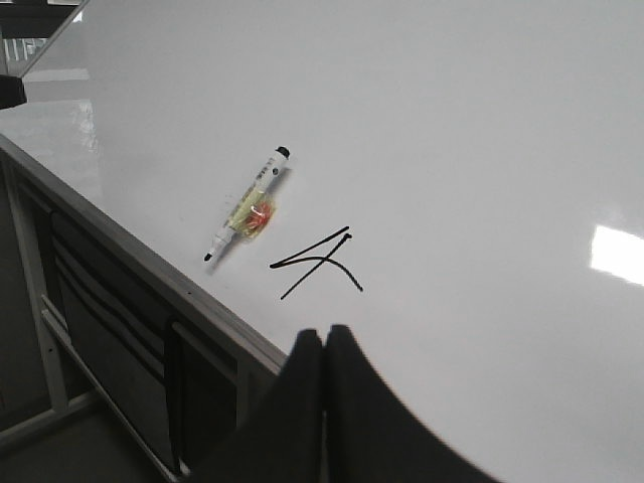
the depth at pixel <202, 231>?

0.507 m

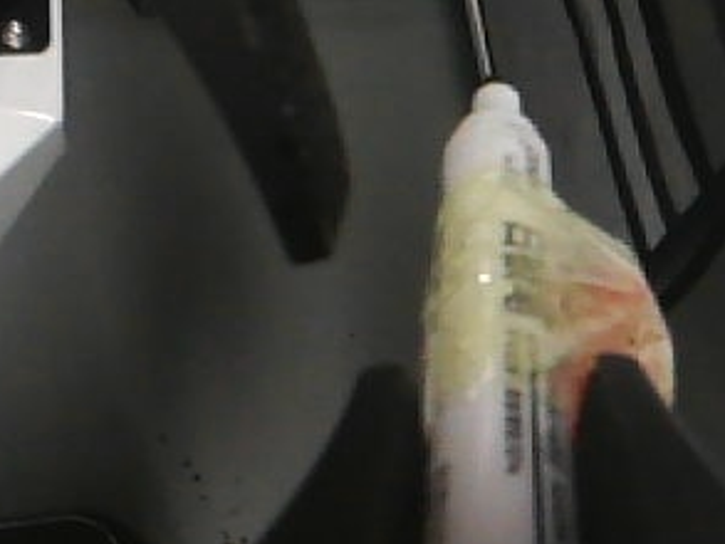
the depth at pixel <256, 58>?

0.125 m

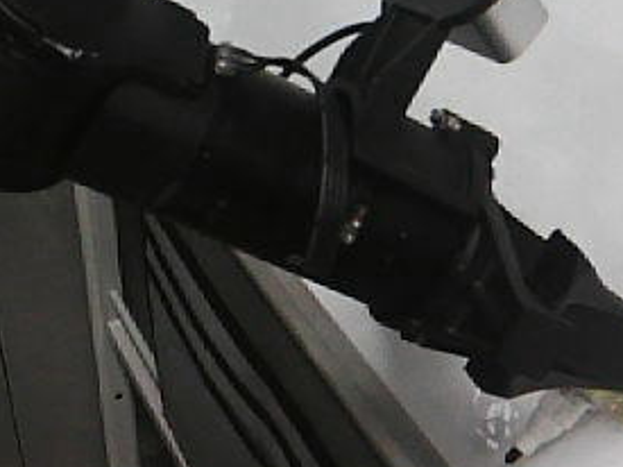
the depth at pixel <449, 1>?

0.329 m

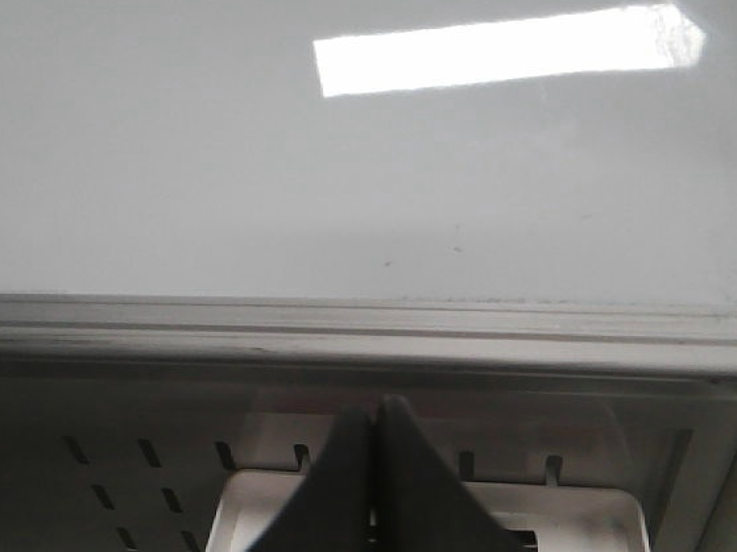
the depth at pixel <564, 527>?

0.316 m

